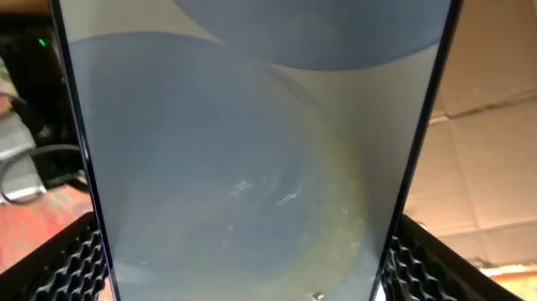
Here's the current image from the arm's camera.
range to the phone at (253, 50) from gripper tips (centimetres): 5.3
